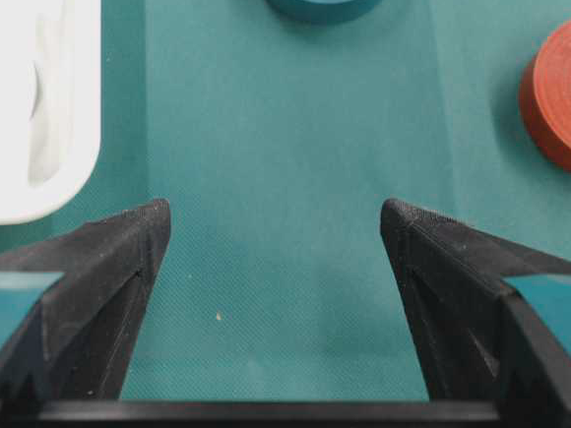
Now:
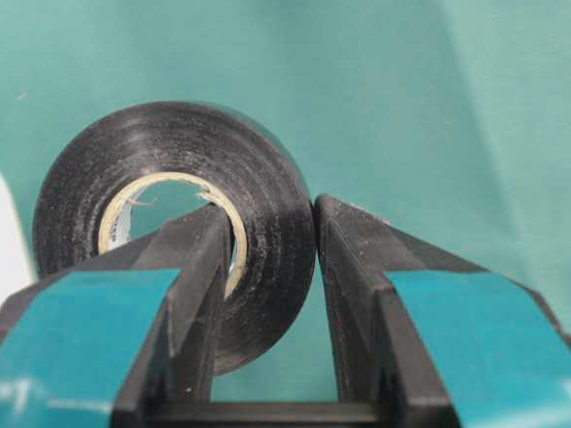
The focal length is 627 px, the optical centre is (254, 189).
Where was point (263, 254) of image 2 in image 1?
out of view
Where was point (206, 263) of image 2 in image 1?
on the gripper
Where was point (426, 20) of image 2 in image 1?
out of view
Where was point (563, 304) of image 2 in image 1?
out of view
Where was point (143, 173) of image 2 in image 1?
out of view
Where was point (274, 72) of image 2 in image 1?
out of view
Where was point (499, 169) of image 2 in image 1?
out of view
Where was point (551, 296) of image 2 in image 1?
out of view
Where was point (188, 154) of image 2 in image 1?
out of view
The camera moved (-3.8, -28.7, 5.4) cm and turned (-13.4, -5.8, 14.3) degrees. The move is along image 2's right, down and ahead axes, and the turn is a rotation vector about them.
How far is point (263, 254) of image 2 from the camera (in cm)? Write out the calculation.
Same point in image 1: out of view, so can't triangulate
Depth ≈ 14.4 cm
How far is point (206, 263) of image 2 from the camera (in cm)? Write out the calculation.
Same point in image 1: it moves with the camera, so can't triangulate
Depth ≈ 11.8 cm
